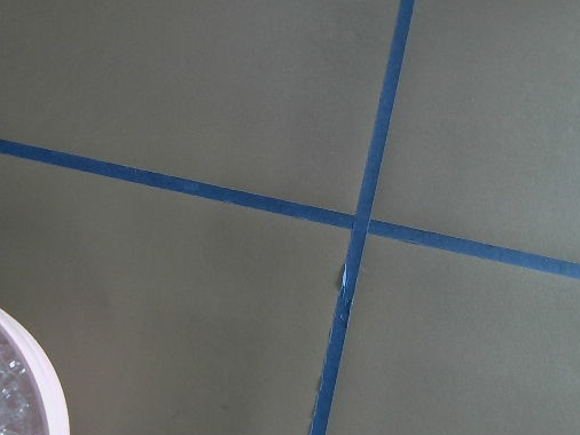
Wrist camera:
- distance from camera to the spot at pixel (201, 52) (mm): 387
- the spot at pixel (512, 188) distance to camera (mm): 373
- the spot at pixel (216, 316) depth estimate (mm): 355
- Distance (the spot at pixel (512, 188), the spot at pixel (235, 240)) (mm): 196
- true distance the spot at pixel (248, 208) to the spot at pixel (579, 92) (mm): 251
